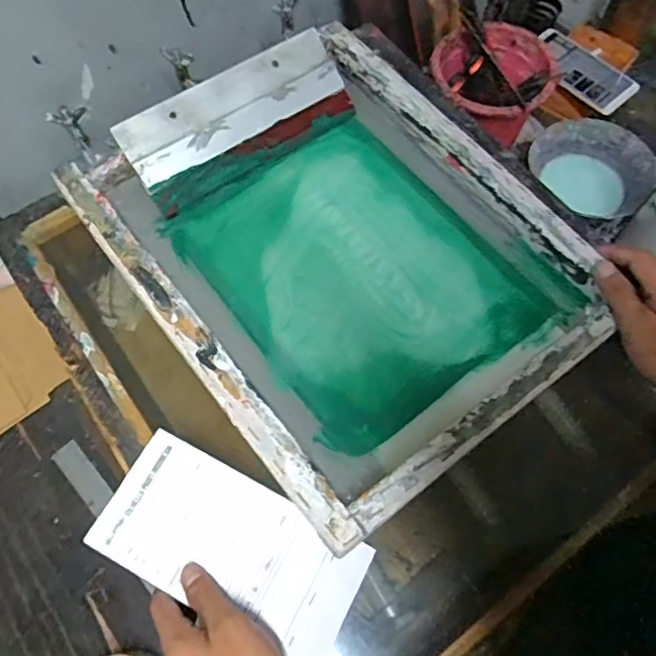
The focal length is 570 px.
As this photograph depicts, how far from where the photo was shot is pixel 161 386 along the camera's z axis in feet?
2.12

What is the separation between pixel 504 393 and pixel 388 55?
0.45m

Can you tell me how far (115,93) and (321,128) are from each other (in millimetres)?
271

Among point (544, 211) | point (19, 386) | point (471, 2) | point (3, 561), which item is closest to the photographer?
point (544, 211)

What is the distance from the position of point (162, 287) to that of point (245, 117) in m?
0.21

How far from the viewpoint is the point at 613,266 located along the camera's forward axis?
1.618ft

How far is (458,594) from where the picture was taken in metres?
0.56

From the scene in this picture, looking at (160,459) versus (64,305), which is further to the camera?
(64,305)

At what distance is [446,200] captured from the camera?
606 mm

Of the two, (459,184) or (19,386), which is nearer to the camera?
(459,184)

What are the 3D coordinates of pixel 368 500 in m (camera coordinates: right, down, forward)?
(0.031, 0.131, 0.436)

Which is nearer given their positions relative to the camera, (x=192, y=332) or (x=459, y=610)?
(x=192, y=332)

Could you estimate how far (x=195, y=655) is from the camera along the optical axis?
0.40 meters

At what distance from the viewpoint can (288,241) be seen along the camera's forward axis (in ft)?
1.86

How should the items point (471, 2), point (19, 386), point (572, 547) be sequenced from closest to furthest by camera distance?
point (572, 547) → point (19, 386) → point (471, 2)

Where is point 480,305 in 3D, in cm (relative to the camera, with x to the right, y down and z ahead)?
(14.7, -2.2, 54.7)

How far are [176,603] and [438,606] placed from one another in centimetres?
25.7

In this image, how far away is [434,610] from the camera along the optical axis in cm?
55.3

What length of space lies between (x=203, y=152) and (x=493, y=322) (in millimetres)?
334

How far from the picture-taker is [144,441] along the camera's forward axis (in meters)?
0.50

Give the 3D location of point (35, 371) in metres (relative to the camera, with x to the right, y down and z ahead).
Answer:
(-0.350, 0.053, 0.685)

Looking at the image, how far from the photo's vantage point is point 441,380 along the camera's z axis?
1.690 ft

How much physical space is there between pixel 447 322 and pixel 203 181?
0.939 feet
